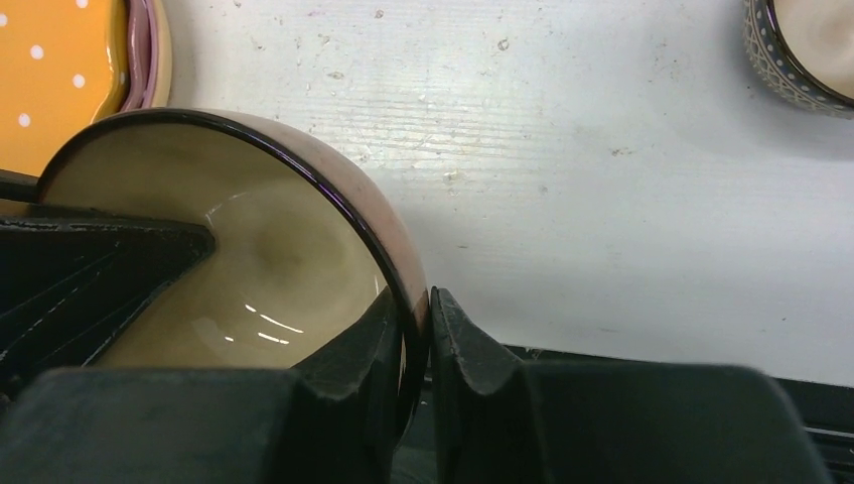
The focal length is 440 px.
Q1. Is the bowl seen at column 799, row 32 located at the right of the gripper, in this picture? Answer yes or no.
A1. yes

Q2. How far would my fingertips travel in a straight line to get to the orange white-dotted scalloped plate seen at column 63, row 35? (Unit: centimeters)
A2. about 26.7 centimeters

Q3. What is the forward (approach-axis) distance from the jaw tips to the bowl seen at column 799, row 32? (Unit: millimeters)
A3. about 136 millimeters

